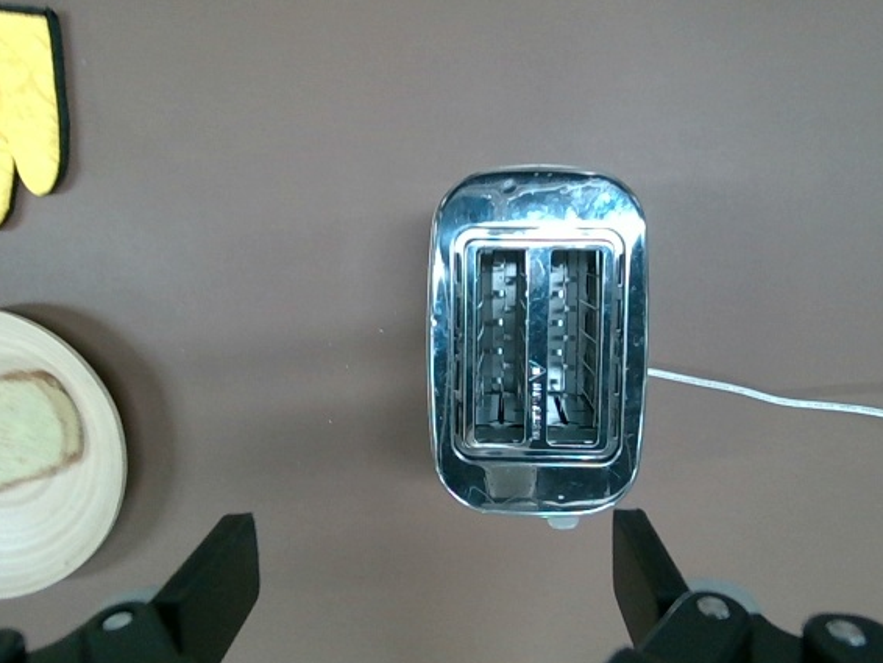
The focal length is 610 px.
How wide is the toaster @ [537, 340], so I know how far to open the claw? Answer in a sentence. The span of the toaster @ [537, 340] from edge to edge is 15.1 cm.
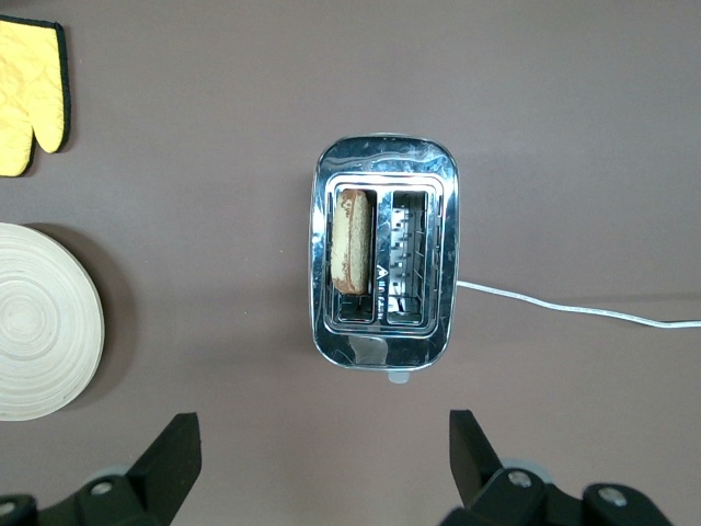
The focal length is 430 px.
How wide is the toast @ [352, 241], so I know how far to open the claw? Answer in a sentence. The span of the toast @ [352, 241] from edge to edge is 4.0 cm.
